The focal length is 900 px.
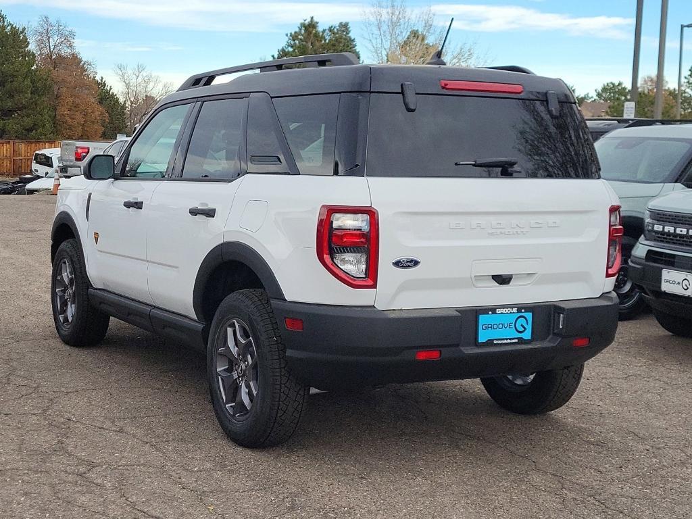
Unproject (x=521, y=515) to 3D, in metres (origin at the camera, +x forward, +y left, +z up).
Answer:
(3.84, -0.75, -1.10)

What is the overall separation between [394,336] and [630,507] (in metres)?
1.29

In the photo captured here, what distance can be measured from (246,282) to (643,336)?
4.57m

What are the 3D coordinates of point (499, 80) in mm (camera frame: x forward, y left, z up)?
(4465, -763, 891)

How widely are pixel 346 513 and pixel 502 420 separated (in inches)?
67.5

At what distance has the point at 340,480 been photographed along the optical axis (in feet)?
13.8

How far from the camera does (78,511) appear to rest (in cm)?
377

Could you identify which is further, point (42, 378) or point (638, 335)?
point (638, 335)

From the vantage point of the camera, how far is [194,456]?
14.7ft

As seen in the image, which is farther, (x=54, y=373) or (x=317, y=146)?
(x=54, y=373)

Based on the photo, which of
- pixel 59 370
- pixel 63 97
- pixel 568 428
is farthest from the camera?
pixel 63 97

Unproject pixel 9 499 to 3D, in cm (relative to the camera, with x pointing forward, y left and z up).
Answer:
(386, 145, -104)

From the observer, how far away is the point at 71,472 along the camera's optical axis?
4191mm

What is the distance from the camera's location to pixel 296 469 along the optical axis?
4.35 meters

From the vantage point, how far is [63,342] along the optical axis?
22.7 ft

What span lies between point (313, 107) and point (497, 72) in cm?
95

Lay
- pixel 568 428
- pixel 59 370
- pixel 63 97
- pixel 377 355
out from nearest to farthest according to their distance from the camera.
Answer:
pixel 377 355 < pixel 568 428 < pixel 59 370 < pixel 63 97

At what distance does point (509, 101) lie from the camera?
4461 mm

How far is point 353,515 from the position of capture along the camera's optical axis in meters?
3.80

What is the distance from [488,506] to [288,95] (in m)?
2.22

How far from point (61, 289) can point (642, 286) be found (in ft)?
15.3

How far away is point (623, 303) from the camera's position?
8.70 meters

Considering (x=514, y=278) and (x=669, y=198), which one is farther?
(x=669, y=198)
